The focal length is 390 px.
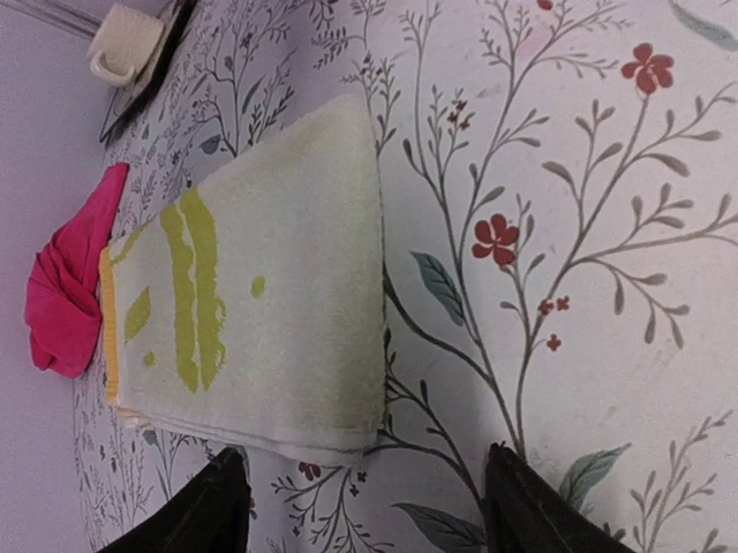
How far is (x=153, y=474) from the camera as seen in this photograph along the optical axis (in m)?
0.215

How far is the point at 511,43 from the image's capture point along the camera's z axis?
0.383ft

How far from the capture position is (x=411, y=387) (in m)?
0.117

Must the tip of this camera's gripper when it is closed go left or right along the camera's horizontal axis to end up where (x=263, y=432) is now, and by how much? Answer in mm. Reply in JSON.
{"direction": "left", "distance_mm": 37}

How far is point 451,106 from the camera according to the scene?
128 mm

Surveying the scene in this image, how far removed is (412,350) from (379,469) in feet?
0.135

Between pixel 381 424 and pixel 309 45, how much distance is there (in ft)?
0.632

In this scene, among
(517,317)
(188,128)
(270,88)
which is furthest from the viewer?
(188,128)

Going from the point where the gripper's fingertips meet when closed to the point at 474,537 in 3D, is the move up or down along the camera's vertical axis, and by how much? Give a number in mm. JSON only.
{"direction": "down", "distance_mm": 25}

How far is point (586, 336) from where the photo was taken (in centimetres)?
8.8

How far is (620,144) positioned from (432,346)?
0.081 metres

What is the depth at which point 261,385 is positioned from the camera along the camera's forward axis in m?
0.137

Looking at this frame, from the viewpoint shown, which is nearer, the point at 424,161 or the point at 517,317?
the point at 517,317

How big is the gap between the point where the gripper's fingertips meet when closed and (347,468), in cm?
3.6

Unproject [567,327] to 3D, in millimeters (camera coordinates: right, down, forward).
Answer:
(52, 15, 92)

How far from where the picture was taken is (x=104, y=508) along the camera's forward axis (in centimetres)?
28.0

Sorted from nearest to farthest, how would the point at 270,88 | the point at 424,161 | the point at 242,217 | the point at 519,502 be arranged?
1. the point at 519,502
2. the point at 424,161
3. the point at 242,217
4. the point at 270,88

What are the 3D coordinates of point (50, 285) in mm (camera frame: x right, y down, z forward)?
(-331, 15, 322)

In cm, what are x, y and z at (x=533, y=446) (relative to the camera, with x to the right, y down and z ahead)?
(4.4, 4.6, 9.0)

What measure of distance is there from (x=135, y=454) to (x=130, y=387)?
75 millimetres

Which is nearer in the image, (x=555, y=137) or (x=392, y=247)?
(x=555, y=137)

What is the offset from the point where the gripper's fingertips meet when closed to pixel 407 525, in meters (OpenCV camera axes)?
(0.013, 0.029, 0.012)

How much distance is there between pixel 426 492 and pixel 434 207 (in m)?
0.090

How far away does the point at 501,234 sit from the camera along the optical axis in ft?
0.357

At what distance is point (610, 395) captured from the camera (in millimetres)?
81

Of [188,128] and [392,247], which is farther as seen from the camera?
[188,128]

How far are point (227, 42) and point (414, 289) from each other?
10.98 inches
